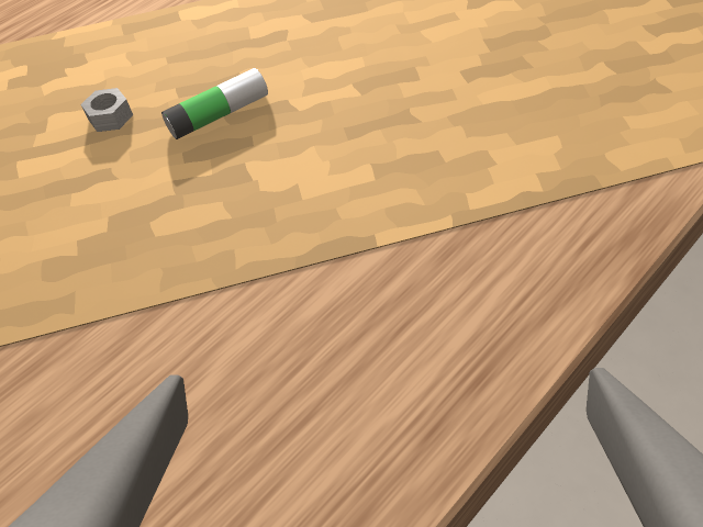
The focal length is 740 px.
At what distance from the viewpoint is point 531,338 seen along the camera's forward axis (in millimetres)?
266

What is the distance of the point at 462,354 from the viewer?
0.870 feet

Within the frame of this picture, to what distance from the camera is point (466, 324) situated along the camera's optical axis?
0.273m

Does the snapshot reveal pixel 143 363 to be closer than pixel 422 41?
Yes

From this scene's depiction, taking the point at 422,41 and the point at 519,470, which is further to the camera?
the point at 519,470

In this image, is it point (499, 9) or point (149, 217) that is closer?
point (149, 217)

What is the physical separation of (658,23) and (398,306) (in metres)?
0.217

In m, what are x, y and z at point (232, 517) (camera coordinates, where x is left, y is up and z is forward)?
(0.038, -0.081, 0.237)

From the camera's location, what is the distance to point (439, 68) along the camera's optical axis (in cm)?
36.7

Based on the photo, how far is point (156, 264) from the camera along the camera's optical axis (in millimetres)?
307

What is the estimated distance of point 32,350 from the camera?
0.941 ft

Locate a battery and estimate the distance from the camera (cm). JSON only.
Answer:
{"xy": [214, 103], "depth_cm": 34.9}

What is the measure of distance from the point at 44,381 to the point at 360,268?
12.6cm

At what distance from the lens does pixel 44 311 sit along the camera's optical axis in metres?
0.297

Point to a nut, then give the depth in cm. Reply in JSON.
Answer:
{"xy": [107, 110], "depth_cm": 35.7}

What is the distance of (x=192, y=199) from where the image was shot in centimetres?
32.8

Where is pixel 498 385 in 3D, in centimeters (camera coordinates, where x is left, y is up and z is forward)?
(-5.1, -4.3, 25.6)

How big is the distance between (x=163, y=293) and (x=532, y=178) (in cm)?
16.1

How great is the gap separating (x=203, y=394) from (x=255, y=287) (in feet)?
0.161
